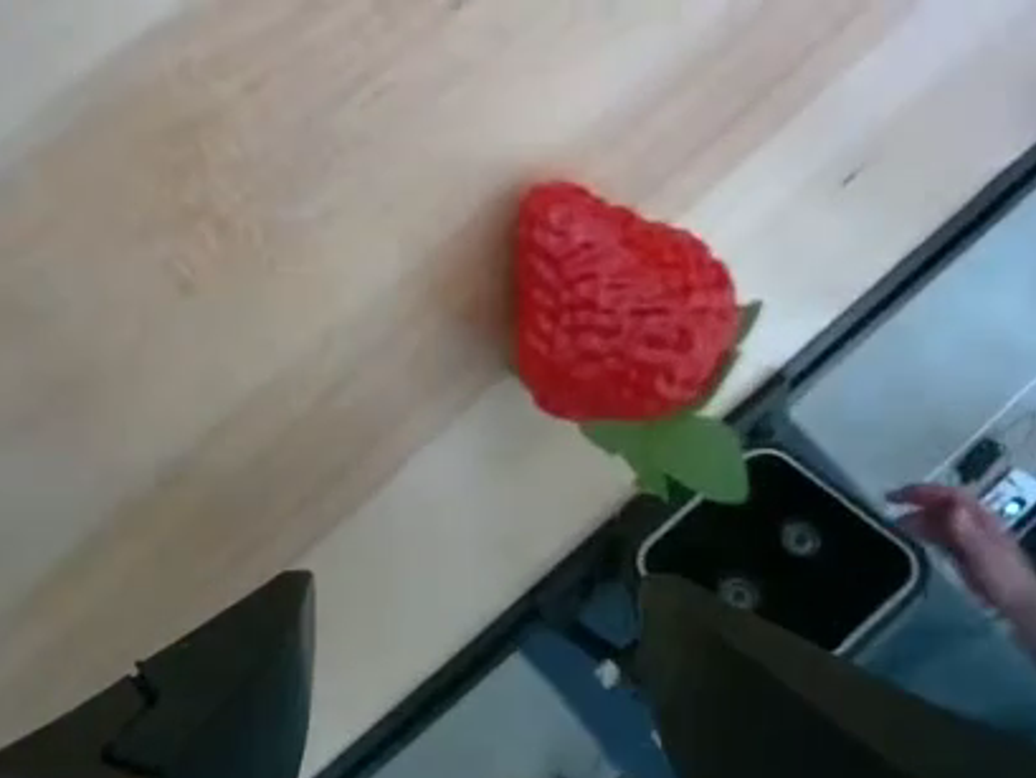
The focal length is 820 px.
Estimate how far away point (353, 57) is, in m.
0.09
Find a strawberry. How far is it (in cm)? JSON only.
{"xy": [611, 302], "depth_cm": 11.1}
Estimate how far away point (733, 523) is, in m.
0.18
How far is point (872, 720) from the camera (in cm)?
6.6
